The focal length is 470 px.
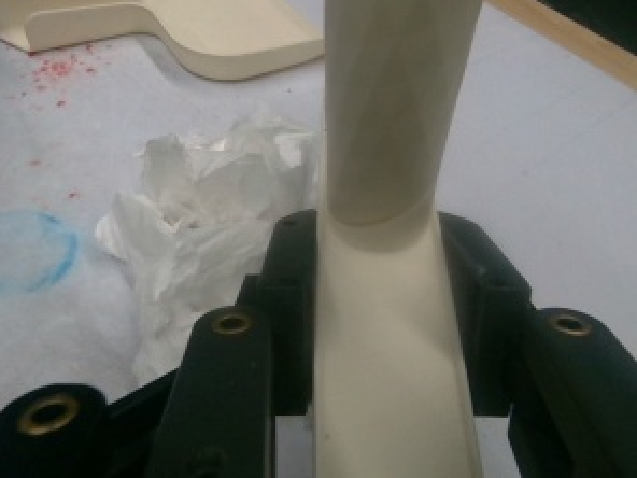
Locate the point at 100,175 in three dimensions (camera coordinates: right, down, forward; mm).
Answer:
(-103, -30, 225)

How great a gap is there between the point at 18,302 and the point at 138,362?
5.5 centimetres

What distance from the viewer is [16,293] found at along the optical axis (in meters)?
0.18

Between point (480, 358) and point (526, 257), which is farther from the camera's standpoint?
point (526, 257)

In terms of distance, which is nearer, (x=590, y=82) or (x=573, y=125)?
(x=573, y=125)

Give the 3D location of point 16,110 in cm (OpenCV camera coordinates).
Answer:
(-15.6, -6.6, 24.6)

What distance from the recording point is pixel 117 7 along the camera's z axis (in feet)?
0.92

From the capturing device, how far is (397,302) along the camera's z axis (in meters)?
0.09

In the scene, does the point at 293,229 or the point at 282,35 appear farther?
the point at 282,35

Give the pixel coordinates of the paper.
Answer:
(203, 209)

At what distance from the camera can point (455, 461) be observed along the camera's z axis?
2.63 inches

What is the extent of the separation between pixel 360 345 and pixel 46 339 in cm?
14.4

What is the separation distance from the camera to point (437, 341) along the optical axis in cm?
7.9

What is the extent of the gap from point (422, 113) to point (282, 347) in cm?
4.6

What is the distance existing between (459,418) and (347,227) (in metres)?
0.04

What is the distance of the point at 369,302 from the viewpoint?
0.09m

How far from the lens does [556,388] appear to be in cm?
6.1

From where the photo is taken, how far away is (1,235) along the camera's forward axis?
19.9cm
